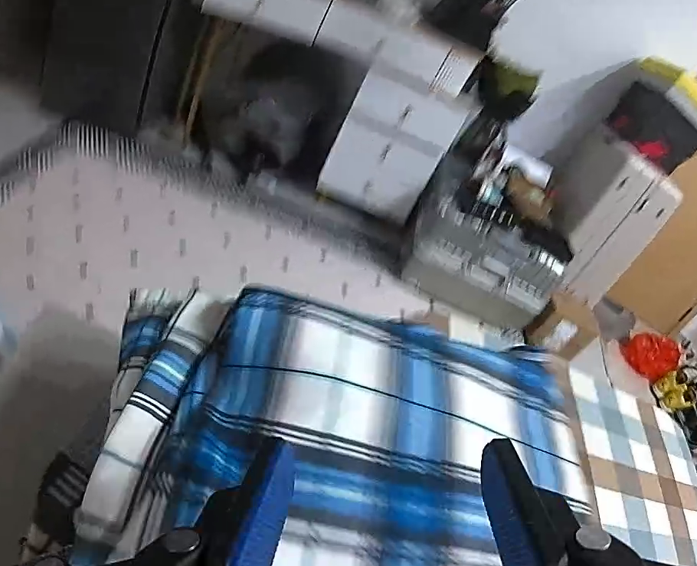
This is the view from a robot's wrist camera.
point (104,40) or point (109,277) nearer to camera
point (109,277)
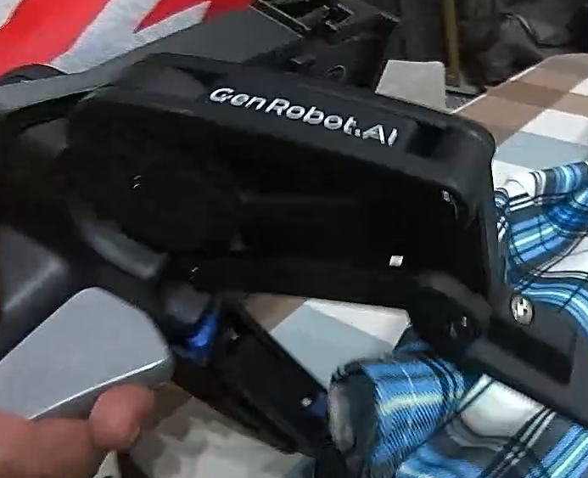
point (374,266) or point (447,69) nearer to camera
point (374,266)
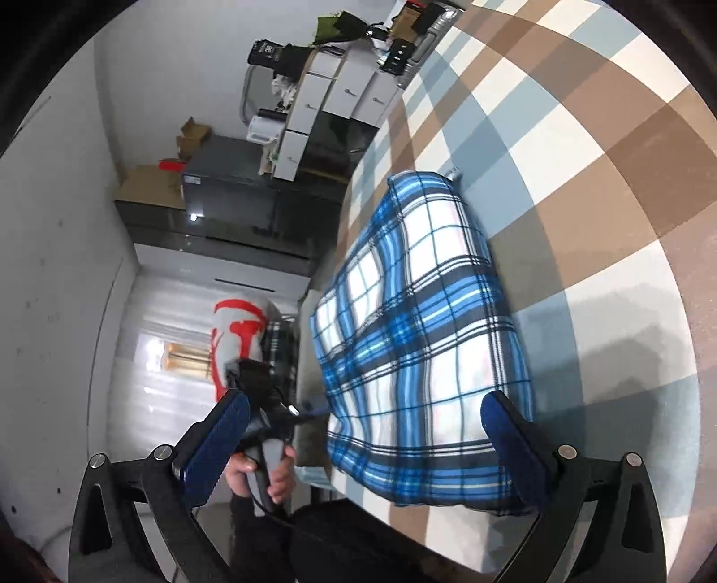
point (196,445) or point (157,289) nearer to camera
point (196,445)
